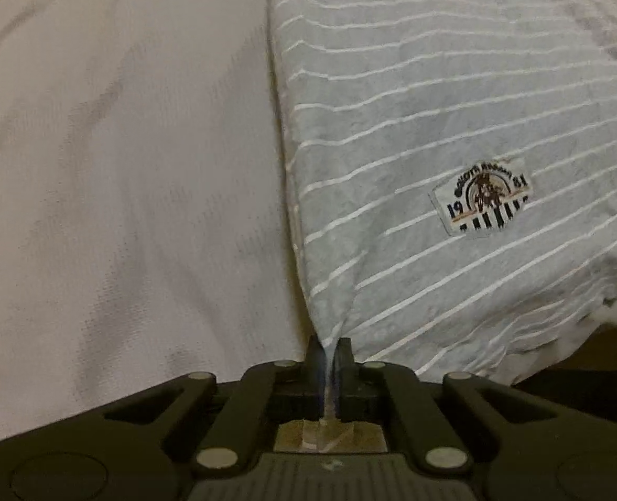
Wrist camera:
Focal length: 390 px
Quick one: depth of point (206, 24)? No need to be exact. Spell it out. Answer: Twenty-three centimetres.
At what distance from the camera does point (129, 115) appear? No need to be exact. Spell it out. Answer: Twenty-one centimetres.
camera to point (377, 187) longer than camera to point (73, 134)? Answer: No.
